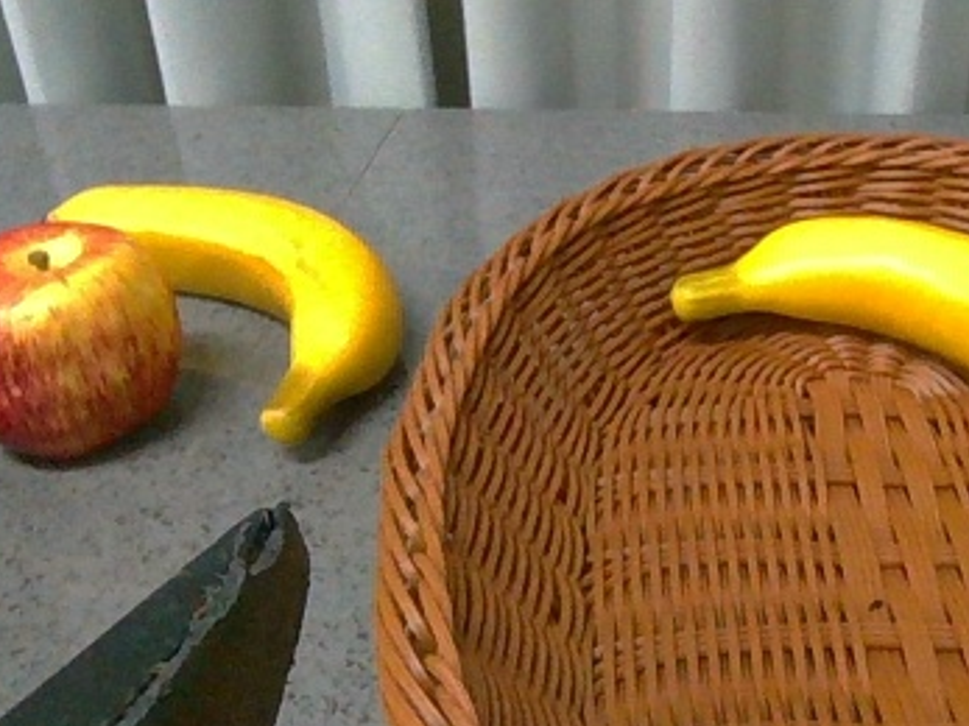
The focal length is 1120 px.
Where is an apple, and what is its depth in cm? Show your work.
Pixel: (54, 322)
Edge pixels: (28, 224), (86, 454)
Span in pixels = sqrt((86 - 28)^2 + (454 - 224)^2) = 237 px
Real span ≈ 7.6 cm
Depth = focal length * real span / span in pixels = 1120 * 7.6 / 237 = 35.9 cm
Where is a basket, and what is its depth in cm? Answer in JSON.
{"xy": [769, 635], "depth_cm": 28.0}
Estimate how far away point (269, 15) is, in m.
0.636
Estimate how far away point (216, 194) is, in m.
0.439
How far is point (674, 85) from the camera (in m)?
0.634
